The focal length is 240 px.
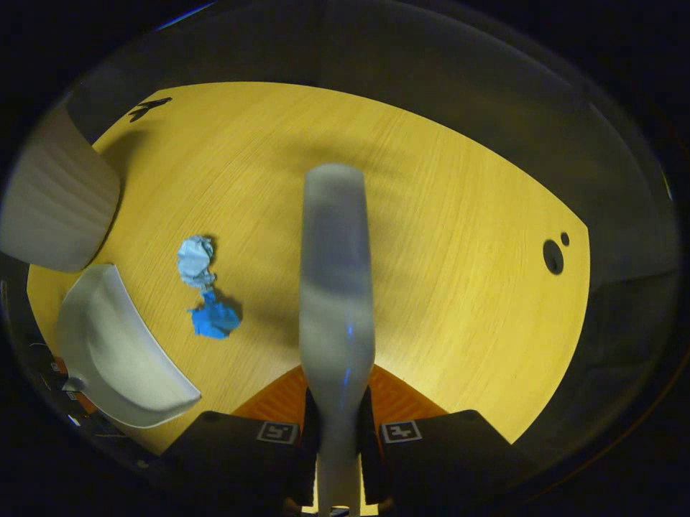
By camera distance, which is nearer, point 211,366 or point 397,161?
point 211,366

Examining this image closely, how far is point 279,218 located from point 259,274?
0.063 meters

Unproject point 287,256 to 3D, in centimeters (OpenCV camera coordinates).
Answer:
(-5.1, -0.2, 20.0)

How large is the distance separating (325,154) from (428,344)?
0.809ft

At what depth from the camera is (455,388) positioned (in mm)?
181

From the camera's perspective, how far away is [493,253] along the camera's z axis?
0.223 m

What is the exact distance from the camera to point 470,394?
0.592 ft

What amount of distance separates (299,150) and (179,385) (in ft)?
1.051

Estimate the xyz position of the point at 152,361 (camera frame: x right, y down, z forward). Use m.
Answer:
(-0.206, 0.125, 0.155)

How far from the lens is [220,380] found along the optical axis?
16.3 cm

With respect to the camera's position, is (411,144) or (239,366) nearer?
(239,366)

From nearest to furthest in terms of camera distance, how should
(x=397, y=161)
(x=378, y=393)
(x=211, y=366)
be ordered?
(x=378, y=393), (x=211, y=366), (x=397, y=161)

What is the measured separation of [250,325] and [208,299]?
0.045 metres

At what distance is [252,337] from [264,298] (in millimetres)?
41

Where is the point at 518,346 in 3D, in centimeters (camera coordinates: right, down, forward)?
(21.1, 11.7, 19.8)

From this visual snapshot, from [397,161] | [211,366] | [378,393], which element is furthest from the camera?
[397,161]

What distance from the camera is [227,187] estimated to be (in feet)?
0.700

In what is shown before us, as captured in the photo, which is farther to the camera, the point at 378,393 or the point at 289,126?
the point at 289,126

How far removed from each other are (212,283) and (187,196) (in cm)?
12.3

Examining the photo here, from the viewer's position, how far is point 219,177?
21.6cm

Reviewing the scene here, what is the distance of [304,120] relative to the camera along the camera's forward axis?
245 millimetres

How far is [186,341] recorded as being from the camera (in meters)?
0.168

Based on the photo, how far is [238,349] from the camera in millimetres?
174
